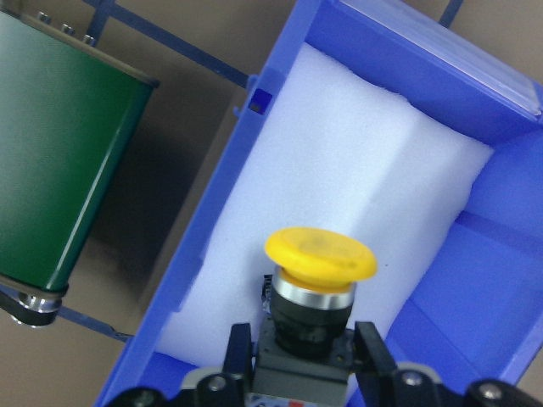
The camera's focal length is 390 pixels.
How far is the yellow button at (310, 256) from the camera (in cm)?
14.7
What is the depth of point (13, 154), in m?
0.240
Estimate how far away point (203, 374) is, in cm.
12.1
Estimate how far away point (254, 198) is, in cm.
30.0
